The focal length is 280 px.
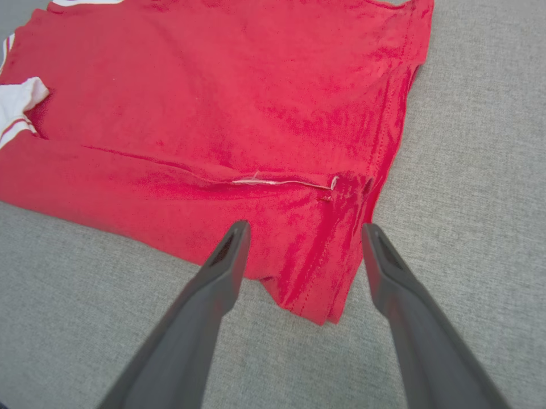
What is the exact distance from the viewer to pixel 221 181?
0.18 m

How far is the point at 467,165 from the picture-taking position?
0.16 m

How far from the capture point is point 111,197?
20.3 cm

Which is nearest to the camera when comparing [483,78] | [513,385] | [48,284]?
[513,385]

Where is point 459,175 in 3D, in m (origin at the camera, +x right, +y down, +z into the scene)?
(0.114, -0.018, 0.162)

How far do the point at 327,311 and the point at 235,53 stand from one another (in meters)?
0.22

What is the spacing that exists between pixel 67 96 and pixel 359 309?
30.8 cm

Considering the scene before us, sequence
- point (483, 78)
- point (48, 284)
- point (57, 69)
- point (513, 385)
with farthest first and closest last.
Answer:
point (57, 69) > point (48, 284) > point (483, 78) > point (513, 385)

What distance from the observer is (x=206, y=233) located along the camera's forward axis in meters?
0.17

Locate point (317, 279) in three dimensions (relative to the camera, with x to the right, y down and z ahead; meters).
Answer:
(0.024, 0.040, 0.148)

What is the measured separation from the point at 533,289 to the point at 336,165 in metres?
0.13

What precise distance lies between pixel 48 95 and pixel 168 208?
0.668 ft

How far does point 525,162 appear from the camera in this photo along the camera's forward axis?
0.16m

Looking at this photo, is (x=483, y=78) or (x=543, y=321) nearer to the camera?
(x=543, y=321)

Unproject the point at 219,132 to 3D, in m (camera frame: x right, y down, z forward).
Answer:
(-0.039, -0.052, 0.206)

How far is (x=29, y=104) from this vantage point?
25.7 centimetres

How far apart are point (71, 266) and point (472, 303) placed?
0.845ft

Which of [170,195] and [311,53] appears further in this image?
[311,53]

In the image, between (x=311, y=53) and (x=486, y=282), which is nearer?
(x=486, y=282)

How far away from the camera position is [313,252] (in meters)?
0.15

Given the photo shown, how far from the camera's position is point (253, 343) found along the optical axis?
159mm

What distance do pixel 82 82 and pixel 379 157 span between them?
0.909ft

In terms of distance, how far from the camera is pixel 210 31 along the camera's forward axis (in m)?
0.26
